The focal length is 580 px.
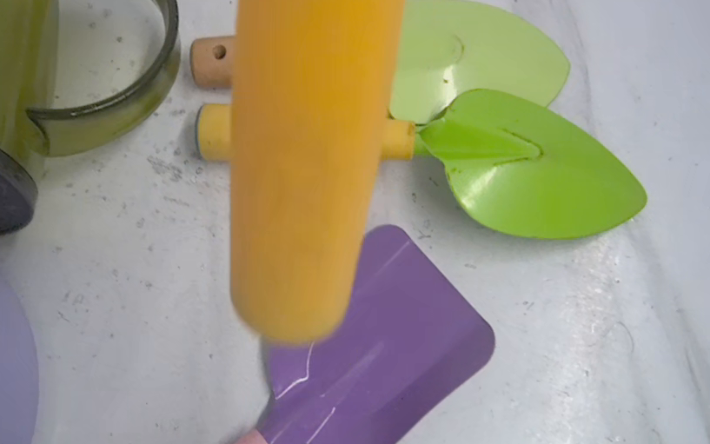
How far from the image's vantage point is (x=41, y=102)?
0.23m

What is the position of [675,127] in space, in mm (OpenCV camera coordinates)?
(151, -42, 315)

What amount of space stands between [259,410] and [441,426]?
77mm

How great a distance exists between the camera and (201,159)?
27.9cm

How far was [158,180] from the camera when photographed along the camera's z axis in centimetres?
27.3

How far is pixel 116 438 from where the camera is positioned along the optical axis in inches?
9.21

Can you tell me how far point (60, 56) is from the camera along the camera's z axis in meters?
0.29

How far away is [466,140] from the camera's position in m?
0.27

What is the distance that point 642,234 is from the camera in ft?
0.97

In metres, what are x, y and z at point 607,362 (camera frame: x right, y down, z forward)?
(0.106, 0.058, 0.272)

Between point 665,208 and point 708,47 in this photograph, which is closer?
point 665,208

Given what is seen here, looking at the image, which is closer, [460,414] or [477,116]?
[460,414]

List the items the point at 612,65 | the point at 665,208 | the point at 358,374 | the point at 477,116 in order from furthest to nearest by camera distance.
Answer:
1. the point at 612,65
2. the point at 665,208
3. the point at 477,116
4. the point at 358,374

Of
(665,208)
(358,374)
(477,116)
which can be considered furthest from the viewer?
(665,208)

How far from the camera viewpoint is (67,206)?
0.26m

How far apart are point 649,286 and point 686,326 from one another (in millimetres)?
21

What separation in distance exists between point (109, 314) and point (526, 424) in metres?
0.19

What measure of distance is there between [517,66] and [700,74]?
0.09 m

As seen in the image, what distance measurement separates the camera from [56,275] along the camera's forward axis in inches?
9.94

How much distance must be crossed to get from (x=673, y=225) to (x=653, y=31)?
0.10m

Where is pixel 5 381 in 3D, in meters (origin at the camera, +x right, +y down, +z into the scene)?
(-0.132, 0.057, 0.201)

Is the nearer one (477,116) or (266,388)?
(266,388)

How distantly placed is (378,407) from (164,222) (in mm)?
124
